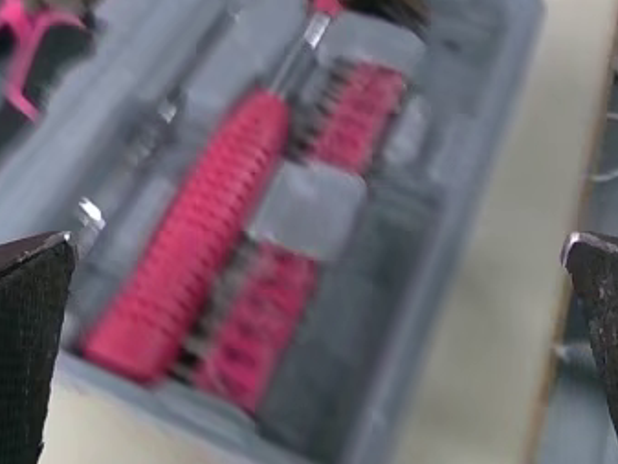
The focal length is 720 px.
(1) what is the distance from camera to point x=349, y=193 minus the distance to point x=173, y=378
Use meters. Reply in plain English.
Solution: Relative to the camera, point x=349, y=193 is deeper than point x=173, y=378 by 0.029 metres.
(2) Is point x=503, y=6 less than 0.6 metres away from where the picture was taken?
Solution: yep
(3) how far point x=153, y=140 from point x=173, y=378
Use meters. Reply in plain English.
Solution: Point x=153, y=140 and point x=173, y=378 are 0.080 metres apart.
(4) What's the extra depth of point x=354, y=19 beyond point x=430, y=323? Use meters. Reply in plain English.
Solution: The distance from the camera to point x=354, y=19 exceeds that to point x=430, y=323 by 0.057 metres.
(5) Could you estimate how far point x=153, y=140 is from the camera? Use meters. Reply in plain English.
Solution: The depth at point x=153, y=140 is 0.228 metres.
